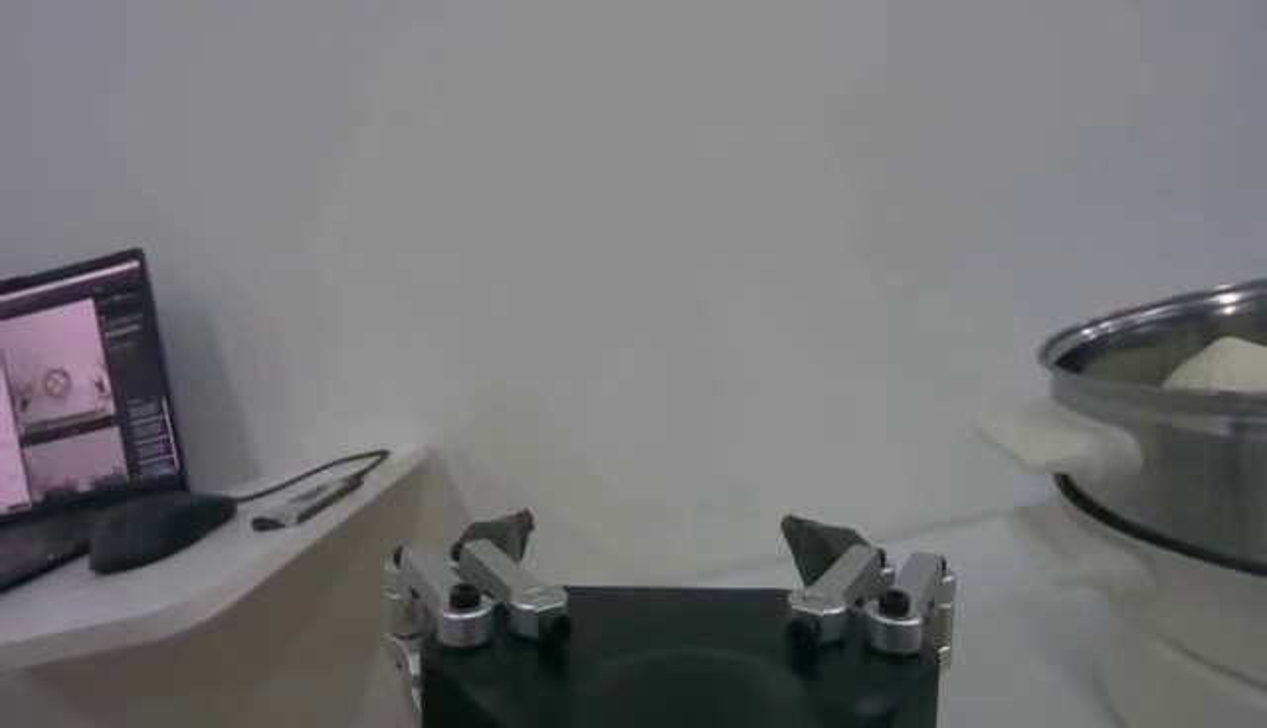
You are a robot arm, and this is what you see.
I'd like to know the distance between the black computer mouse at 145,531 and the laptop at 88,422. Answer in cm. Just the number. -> 28.6
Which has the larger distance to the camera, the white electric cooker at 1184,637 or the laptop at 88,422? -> laptop
